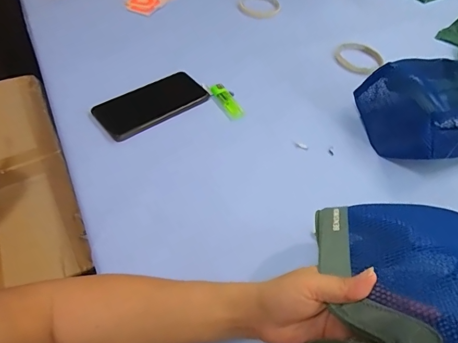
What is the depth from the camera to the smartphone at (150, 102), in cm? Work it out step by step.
Opposite edges: (101, 127), (201, 85)
Real size parallel to the image plane ≈ 16.7 cm
Size in pixels = √((201 − 101)² + (127 − 85)²) = 108 px
Focal length ≈ 370 px
Distance = focal length × real size ÷ size in pixels = 370 × 16.7 ÷ 108 = 57.2 cm
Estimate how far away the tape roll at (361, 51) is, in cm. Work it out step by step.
Opposite edges: (333, 51), (383, 65)
Real size parallel to the image plane ≈ 9.7 cm
Size in pixels = √((383 − 333)² + (65 − 51)²) = 52 px
Distance = focal length × real size ÷ size in pixels = 370 × 9.7 ÷ 52 = 69.0 cm
